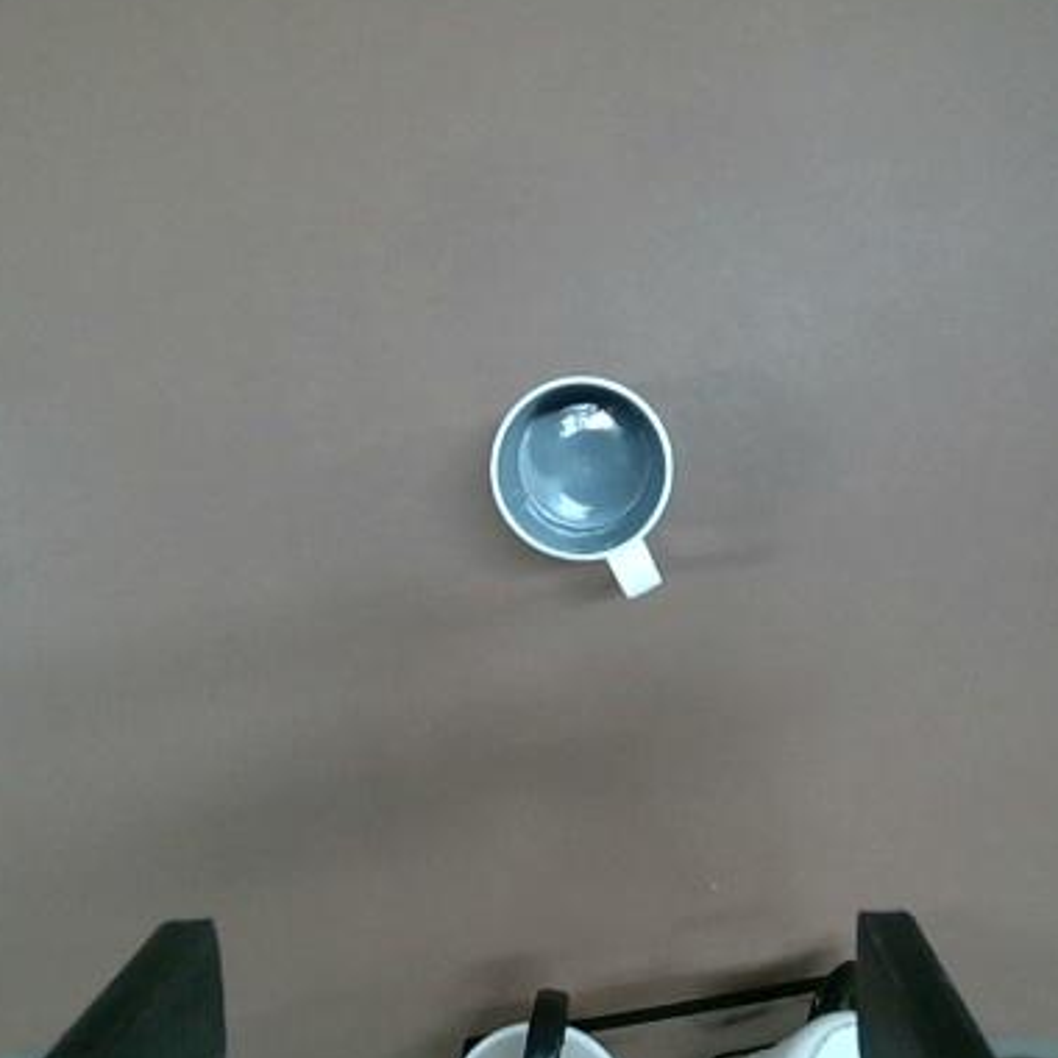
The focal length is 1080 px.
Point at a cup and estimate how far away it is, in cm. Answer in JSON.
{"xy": [583, 469], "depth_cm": 56.6}
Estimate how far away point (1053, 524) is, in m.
0.572
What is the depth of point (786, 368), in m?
0.565
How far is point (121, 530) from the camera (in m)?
0.578
